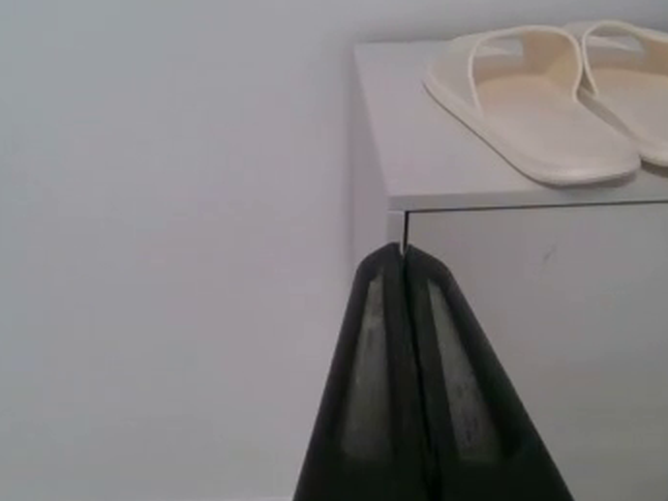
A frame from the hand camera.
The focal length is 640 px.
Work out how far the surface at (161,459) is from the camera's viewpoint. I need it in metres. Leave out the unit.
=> 0.731
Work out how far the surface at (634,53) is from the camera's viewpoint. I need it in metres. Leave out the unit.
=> 0.375
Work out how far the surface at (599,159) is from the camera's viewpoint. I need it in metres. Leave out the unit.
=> 0.294
